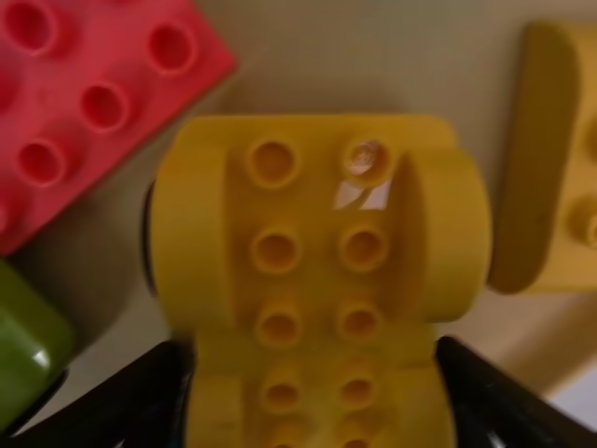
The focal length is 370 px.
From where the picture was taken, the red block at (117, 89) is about 64 millimeters away.
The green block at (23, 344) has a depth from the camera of 70 millimeters.
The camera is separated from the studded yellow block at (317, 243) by 64 millimeters.
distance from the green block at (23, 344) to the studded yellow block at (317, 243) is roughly 60 millimeters
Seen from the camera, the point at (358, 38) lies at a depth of 79 millimeters.
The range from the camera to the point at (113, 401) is 63 millimeters.
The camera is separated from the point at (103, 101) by 67 millimeters.
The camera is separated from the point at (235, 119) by 64 millimeters.
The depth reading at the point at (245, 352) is 69 millimeters.
